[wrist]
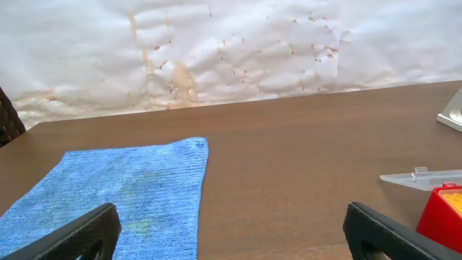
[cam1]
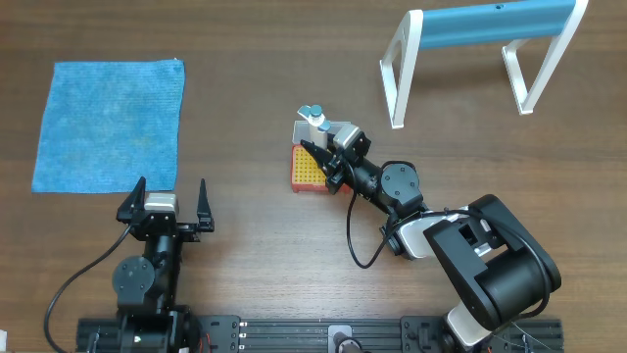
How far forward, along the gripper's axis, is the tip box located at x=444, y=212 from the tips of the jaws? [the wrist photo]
99 mm
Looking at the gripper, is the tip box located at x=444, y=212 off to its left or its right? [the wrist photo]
right
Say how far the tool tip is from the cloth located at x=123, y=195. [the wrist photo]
303 mm
